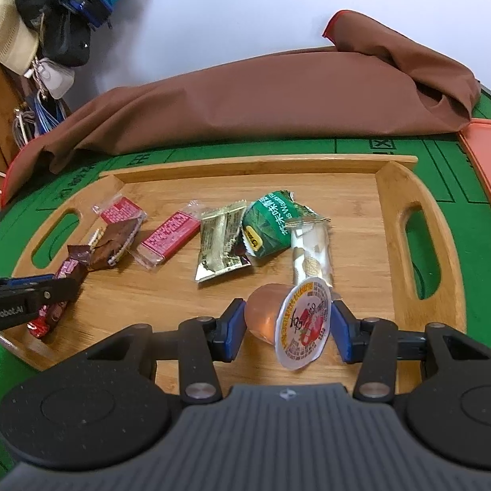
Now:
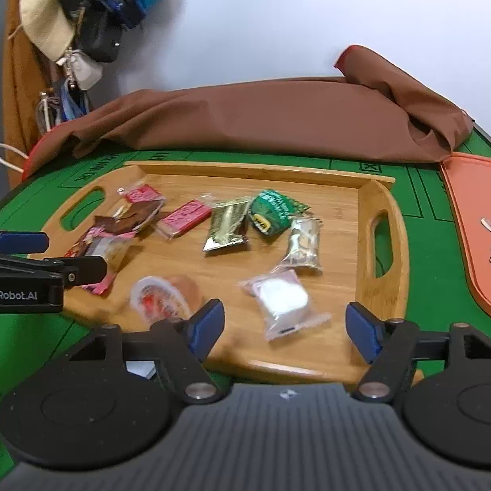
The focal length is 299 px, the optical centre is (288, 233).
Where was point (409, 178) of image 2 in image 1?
[428, 153]
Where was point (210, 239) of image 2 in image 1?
[201, 265]
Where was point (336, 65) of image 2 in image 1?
[325, 34]
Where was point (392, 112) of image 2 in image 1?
[395, 79]
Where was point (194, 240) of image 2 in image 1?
[183, 266]
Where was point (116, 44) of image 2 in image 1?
[85, 46]
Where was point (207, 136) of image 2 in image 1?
[189, 129]
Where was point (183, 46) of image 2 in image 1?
[157, 36]
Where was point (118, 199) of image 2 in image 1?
[94, 219]
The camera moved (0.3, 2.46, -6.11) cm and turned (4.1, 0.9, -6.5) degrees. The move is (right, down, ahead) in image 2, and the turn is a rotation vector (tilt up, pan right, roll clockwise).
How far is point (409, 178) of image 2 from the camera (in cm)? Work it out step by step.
In image 1: (428, 153)
Lens distortion: too large to triangulate
Depth ≈ 39.9 cm
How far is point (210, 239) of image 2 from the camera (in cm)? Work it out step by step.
In image 1: (201, 265)
Lens distortion: small
Corrected for the turn = (201, 265) rotated by (-4.1, -0.9, 6.5) degrees = (191, 276)
Parallax in y = 276 - 239 = 37 px
Pixels from centre = 276 - 233 = 43 px
Depth = (focal length · move down - pixels from centre · move ahead) / parallax = (299 · 2.46 - 43 · (-6.11)) / 37 = (735.54 - (-262.73)) / 37 = 998.27 / 37 = 27.0 cm
